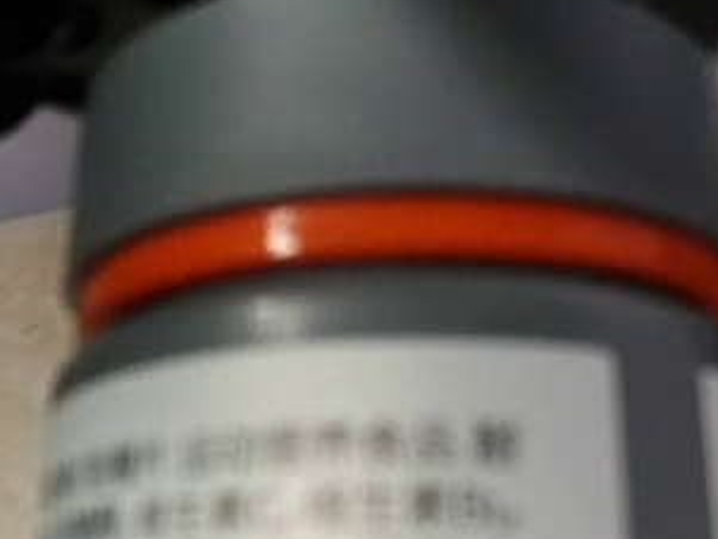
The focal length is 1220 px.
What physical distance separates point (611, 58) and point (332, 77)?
0.017 m

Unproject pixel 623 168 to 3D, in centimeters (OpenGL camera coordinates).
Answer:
(1.6, 0.6, -7.0)

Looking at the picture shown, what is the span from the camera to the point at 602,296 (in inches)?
2.59

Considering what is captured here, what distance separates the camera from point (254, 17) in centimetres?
7.3

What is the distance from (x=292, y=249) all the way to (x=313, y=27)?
0.55 inches

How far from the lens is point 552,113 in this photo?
69 millimetres

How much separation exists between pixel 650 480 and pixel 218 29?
0.037 meters

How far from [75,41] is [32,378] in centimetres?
48.0

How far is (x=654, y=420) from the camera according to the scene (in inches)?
2.56

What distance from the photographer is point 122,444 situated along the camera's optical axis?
2.63 inches

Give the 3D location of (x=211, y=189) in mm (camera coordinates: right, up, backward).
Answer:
(-9, 5, -70)

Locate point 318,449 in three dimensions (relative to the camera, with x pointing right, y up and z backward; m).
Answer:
(-0.002, -0.009, -0.061)

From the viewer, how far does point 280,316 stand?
6.5 centimetres

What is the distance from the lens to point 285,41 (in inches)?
2.81

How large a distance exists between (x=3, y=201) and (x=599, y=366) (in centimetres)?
71.2

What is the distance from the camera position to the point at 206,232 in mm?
70

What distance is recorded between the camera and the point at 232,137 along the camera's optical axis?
7.0 cm
